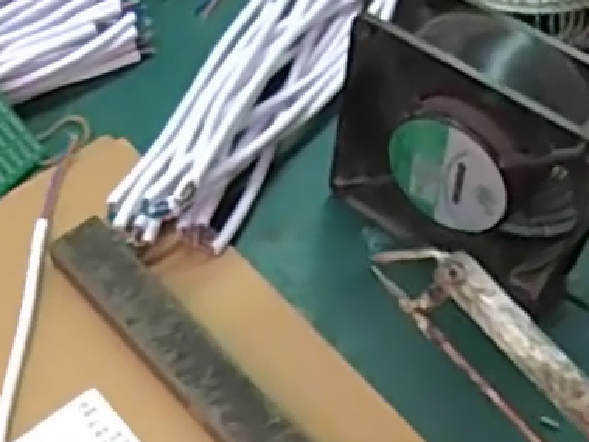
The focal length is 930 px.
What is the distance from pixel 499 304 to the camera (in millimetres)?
310

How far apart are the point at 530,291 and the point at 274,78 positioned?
0.183m

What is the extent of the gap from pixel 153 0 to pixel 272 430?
0.303m

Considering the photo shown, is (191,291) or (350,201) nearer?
(191,291)

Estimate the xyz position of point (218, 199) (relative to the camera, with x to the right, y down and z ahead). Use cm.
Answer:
(-3.8, -1.0, 46.3)

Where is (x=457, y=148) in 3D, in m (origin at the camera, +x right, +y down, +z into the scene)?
(0.068, -0.030, 0.413)

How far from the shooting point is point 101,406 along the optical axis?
0.409 meters

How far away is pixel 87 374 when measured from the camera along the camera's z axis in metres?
0.418

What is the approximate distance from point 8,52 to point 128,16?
72 millimetres

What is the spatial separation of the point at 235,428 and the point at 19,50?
9.82 inches

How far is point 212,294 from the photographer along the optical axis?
44.5cm

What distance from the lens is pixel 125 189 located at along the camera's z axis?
0.462 metres

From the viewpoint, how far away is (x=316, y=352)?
16.99 inches

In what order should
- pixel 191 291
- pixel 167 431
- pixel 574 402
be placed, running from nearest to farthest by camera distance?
pixel 574 402 → pixel 167 431 → pixel 191 291

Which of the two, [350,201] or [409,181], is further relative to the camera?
[350,201]

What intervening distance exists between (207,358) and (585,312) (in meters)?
0.179

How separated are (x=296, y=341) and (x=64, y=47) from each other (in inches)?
8.36

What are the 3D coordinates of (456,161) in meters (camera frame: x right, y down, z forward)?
(0.068, -0.025, 0.417)

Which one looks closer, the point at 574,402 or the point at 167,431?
the point at 574,402

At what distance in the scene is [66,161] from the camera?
49.2 centimetres

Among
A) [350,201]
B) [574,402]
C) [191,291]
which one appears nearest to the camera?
[574,402]

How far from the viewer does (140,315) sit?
1.390 feet

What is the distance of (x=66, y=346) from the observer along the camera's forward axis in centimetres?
42.6
